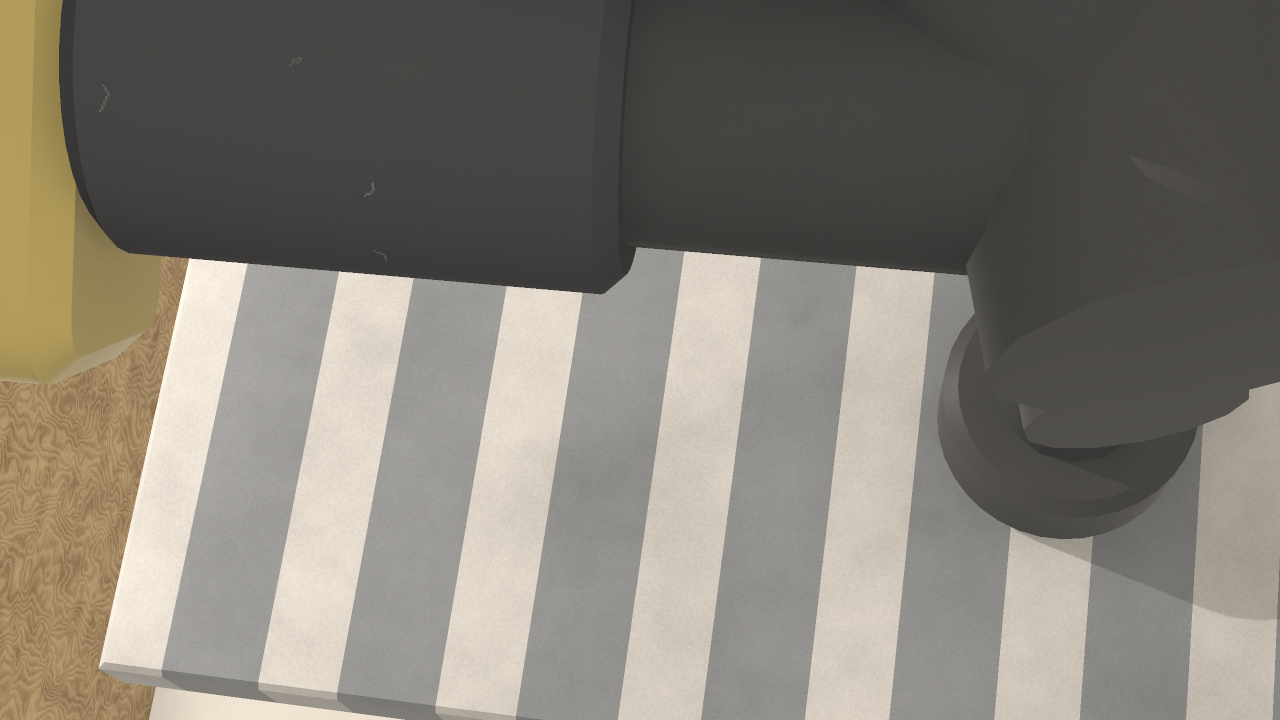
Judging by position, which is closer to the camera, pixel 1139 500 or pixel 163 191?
pixel 163 191

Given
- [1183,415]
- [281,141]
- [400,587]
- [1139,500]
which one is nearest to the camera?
[281,141]

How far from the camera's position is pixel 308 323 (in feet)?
2.162

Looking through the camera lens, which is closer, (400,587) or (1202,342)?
(1202,342)

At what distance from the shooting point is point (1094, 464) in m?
0.590

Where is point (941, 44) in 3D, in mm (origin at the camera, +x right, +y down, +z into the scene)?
(38, -40, 257)

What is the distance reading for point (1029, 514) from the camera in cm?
59.7

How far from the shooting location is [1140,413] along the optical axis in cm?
51.6

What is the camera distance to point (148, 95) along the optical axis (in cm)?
25.8

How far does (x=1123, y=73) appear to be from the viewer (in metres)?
0.249

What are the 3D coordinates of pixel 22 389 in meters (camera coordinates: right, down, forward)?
(-0.380, 0.018, 1.256)

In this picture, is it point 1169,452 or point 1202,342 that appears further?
point 1169,452

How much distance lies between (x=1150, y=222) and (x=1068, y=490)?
35.5 cm

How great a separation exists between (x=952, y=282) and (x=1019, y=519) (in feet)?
0.277

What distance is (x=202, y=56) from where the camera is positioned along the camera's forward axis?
0.257m

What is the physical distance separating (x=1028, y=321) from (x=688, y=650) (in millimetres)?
377

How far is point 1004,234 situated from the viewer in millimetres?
258

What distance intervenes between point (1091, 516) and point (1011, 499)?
2.3cm

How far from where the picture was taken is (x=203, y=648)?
62.8 centimetres

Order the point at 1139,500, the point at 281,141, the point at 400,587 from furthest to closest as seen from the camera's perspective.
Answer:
the point at 400,587 → the point at 1139,500 → the point at 281,141

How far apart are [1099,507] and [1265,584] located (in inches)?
2.53

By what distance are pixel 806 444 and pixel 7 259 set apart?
1.286 ft

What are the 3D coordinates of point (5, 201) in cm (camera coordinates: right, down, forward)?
(-8.3, -2.1, 26.8)
